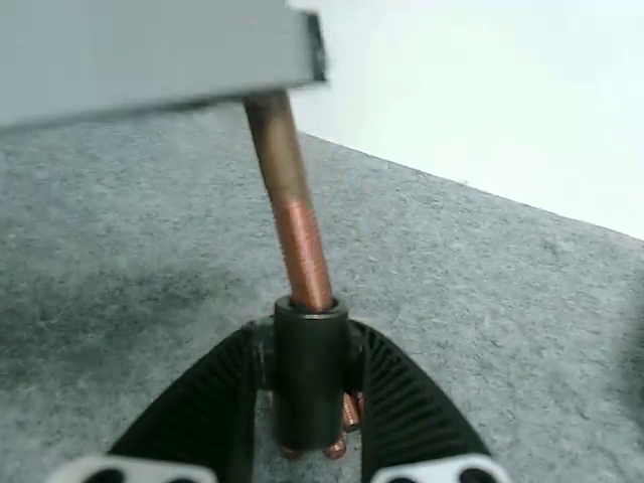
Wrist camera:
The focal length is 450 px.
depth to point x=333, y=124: 547 mm.
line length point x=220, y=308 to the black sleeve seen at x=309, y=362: 157 mm.
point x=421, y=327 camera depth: 267 mm.
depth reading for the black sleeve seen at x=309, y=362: 112 mm.
